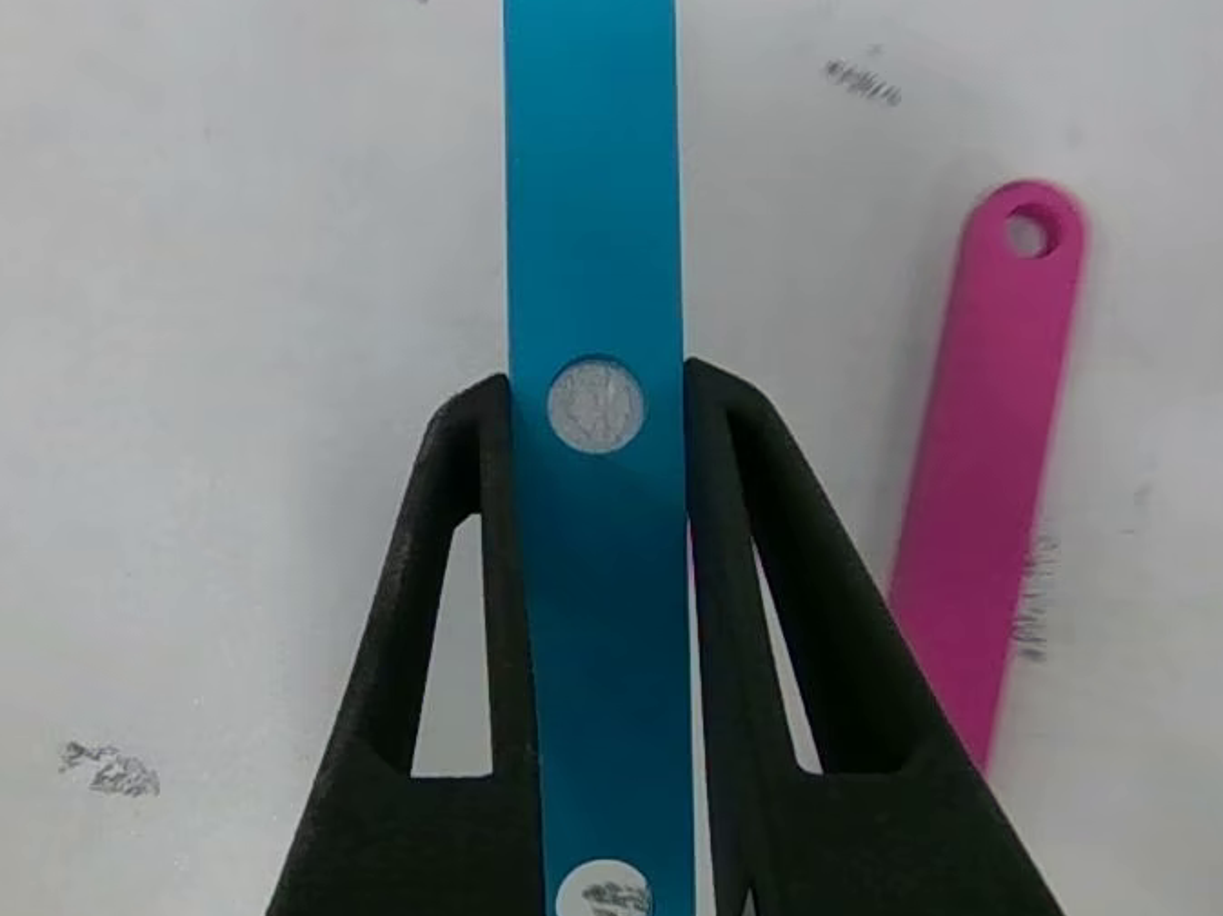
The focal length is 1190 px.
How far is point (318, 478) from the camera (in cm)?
18.8
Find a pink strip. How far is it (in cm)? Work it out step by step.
Pixel: (967, 533)
Edges: (918, 455), (1042, 480)
Apparent size = √((1042 - 918)² + (480 - 455)²) = 126 px
True size ≈ 1.9 cm
Depth = focal length · true size / apparent size = 1190 · 1.9 / 126 = 17.9 cm
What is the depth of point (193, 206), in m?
0.195
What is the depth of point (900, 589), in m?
0.178
